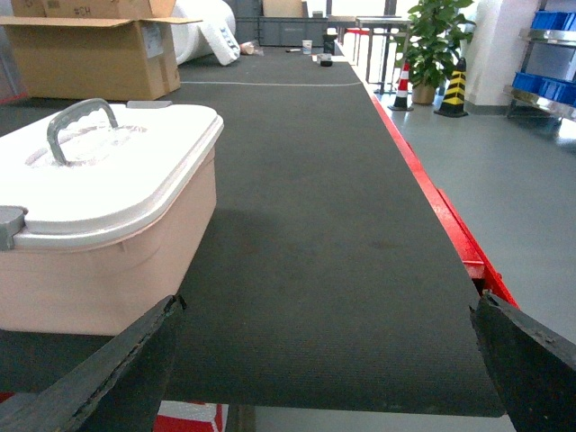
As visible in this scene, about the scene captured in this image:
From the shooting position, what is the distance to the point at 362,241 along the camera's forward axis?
0.517 meters

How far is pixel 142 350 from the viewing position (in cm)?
8.1

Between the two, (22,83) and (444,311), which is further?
(22,83)

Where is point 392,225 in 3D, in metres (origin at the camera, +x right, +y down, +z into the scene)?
(0.152, 0.003, 0.556)

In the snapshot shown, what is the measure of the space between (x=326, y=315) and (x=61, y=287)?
0.831 ft

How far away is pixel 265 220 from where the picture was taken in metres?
0.564

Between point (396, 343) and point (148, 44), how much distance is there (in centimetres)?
122.1

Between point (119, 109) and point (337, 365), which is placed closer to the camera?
point (337, 365)

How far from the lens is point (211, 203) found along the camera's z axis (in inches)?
21.08

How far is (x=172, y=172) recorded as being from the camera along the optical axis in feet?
1.091

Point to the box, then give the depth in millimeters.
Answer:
(100,261), 280 millimeters

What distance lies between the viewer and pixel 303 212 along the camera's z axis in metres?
0.590

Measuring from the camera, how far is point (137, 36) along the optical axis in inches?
44.01

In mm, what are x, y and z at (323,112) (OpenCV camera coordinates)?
(92, -346, 1122)

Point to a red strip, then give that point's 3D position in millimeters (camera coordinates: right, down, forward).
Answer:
[432,199], at (247, -44, 642)

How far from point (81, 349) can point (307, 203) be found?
38.4cm

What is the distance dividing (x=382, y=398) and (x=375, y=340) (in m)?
0.054

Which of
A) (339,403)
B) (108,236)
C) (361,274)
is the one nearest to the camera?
(108,236)

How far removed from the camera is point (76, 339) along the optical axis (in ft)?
1.191
